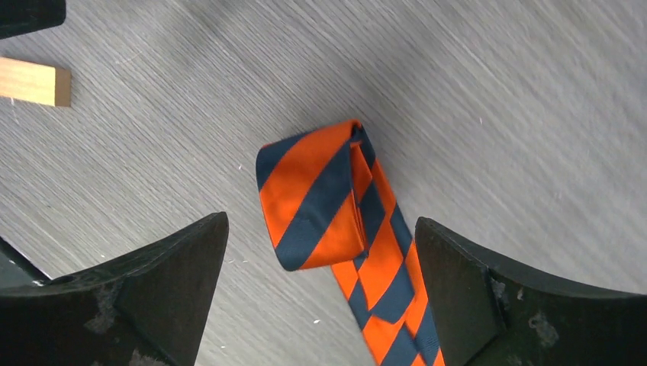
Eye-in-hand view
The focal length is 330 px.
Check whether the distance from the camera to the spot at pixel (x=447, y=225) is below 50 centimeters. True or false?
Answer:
True.
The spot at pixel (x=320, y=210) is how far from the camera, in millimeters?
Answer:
174 millimeters or so.
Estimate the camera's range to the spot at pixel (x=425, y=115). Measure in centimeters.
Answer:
I'd say 21.4 centimeters.
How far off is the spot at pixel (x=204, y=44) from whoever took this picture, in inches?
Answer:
Maybe 8.4 inches.
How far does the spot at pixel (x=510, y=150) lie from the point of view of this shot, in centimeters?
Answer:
That's 21.4 centimeters.
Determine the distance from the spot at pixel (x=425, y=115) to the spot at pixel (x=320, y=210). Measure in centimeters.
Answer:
Straight line: 9.8 centimeters.
